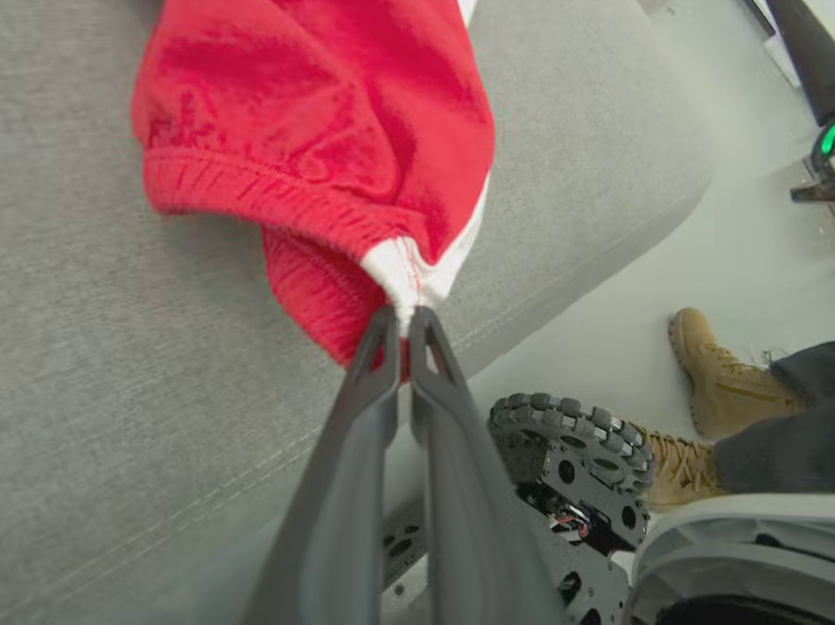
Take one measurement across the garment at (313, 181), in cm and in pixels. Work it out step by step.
True size: about 9.8 cm
Opposite edges: (144, 181), (487, 181)
Apparent size = 487 - 144 = 343 px
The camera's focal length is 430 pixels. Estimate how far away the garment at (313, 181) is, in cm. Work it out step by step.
Distance = focal length * true size / apparent size = 430 * 9.8 / 343 = 12.3 cm
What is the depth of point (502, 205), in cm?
26.5
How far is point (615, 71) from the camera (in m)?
0.411
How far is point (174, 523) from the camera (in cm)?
14.4
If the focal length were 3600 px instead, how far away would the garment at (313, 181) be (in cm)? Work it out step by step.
Distance = focal length * true size / apparent size = 3600 * 9.8 / 343 = 102.9 cm
